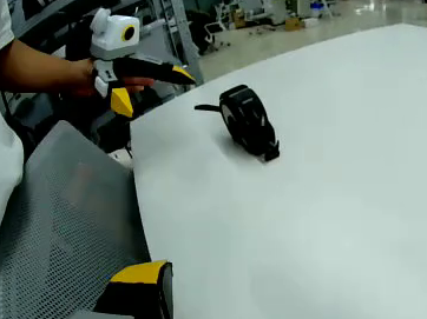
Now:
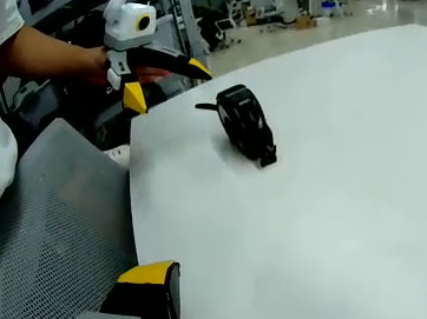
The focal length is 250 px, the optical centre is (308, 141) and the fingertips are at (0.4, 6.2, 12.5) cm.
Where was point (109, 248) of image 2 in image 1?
[117, 247]
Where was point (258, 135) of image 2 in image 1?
[261, 133]
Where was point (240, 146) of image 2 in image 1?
[243, 143]
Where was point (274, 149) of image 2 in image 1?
[277, 145]
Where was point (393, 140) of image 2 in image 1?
[389, 134]
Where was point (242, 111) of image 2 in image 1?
[246, 109]
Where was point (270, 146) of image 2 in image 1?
[273, 142]
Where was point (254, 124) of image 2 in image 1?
[257, 121]
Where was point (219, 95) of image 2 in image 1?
[223, 95]
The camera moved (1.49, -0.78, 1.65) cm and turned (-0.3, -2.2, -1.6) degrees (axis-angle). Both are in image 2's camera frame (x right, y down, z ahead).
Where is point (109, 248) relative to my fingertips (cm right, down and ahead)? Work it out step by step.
In image 1: (117, 247)
Lens distortion: too large to triangulate
Estimated depth ≈ 20.8 cm
Right of the camera ≈ -23.8 cm
Down from the camera ≈ 12.8 cm
Offset = (right, down, depth) - fingertips = (-23.8, 12.8, 20.8) - (0.4, 6.2, 12.5) = (-24.2, 6.6, 8.3) cm
Is that point where the fingertips would close? no
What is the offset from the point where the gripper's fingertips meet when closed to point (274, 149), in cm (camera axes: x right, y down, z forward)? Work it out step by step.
In image 1: (277, 145)
Lens distortion: small
Without the rotation = (277, 145) rotated by (0.3, 2.2, 1.6) degrees = (287, 143)
Disparity in x = 287 - 274 = 13 px
Pixels from centre = 287 - 308 = -21 px
Depth = (focal length * move right - pixels from centre * move ahead) / disparity = (250 * 1.49 - (-21) * 1.65) / 13 = (372.5 - (-34.65)) / 13 = 407.15 / 13 = 31.3 cm
Right of the camera = (x - centre x) * depth / focal length = (274 - 308) * 31.3 / 250 = -4.3 cm
Down from the camera = (y - centre y) * depth / focal length = (149 - 141) * 31.3 / 250 = 1.0 cm
Offset = (right, down, depth) - fingertips = (-4.3, 1.0, 31.3) - (0.4, 6.2, 12.5) = (-4.7, -5.2, 18.8) cm
Is that point where the fingertips would close? no
